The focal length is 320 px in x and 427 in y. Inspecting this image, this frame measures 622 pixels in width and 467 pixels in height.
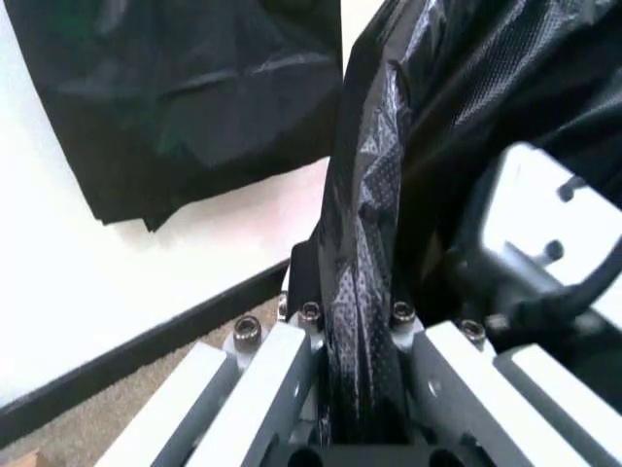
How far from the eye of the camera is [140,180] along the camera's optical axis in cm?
35.3

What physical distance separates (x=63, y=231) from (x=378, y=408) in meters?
0.45

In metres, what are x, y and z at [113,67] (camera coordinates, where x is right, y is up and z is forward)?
(-0.185, 0.118, 0.292)

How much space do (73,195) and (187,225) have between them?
14.0 centimetres

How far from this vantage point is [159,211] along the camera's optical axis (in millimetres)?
386

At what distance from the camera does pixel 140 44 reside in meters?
0.30

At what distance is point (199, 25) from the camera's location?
1.038ft

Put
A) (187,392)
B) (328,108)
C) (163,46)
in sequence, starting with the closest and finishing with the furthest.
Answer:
(187,392) → (163,46) → (328,108)

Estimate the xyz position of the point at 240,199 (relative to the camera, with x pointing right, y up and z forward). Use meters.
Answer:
(-0.108, 0.042, 0.492)

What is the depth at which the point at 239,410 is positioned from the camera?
0.209 feet

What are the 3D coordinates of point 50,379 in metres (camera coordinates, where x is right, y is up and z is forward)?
(-0.386, -0.160, 0.462)

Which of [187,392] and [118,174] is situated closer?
[187,392]

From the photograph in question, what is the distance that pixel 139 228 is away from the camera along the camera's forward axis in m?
0.43

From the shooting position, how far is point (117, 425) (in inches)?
18.53

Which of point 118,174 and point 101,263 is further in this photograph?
point 101,263

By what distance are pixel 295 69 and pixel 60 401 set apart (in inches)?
19.95

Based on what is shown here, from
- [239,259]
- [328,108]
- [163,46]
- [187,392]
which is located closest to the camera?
[187,392]

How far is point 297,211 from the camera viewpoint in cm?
55.2

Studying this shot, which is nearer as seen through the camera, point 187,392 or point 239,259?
point 187,392

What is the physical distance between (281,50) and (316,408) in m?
0.34

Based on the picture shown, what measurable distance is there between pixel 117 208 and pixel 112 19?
0.16 metres

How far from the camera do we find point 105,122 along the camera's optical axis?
30.9 cm

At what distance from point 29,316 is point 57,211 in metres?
0.12
